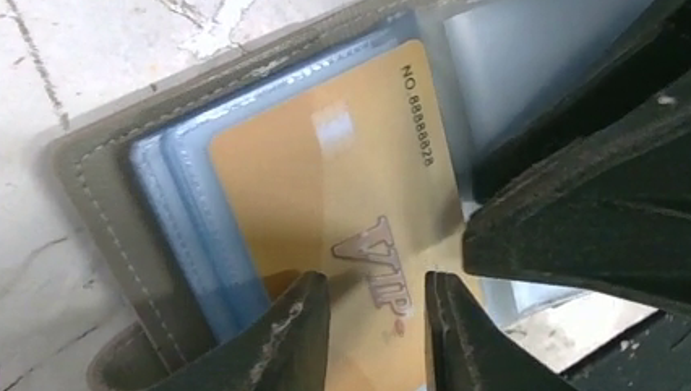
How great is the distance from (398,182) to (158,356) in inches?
2.51

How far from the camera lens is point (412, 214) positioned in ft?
0.536

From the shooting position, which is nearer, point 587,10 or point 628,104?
point 628,104

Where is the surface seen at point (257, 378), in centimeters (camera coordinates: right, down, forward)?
(-1.1, 2.3, 8.8)

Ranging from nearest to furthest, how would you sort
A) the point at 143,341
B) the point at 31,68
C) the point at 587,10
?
the point at 31,68 < the point at 143,341 < the point at 587,10

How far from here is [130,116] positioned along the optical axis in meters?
0.138

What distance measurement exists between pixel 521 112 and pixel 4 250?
0.380 feet

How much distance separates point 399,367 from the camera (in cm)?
17.1

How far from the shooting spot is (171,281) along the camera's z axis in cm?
15.0

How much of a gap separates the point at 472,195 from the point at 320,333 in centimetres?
6.2

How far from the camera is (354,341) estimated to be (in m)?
0.163

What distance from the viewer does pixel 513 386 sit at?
0.271ft

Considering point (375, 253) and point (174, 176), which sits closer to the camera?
point (174, 176)

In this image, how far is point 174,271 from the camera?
14.9 centimetres

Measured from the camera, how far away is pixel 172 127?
13.1cm

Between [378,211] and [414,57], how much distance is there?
35mm

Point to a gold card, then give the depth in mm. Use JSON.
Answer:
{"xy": [346, 180], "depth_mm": 151}

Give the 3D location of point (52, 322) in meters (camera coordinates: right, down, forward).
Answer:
(-0.056, 0.024, 0.141)
